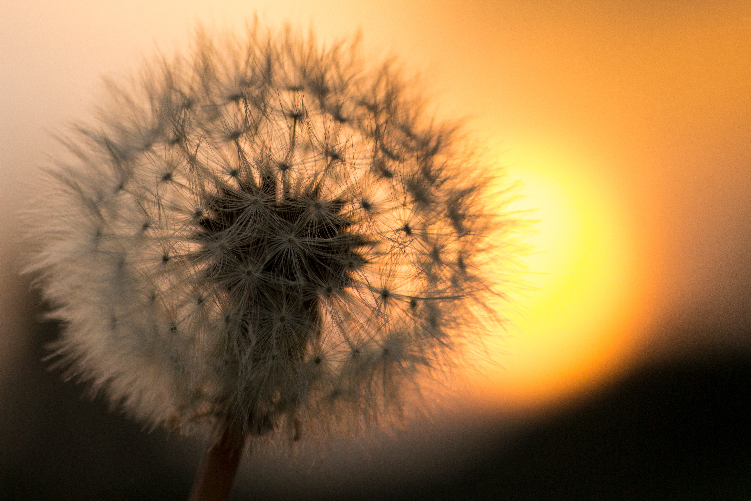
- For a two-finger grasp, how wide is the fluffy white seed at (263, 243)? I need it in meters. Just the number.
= 0.042
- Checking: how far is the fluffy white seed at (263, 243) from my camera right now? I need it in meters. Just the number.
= 0.047
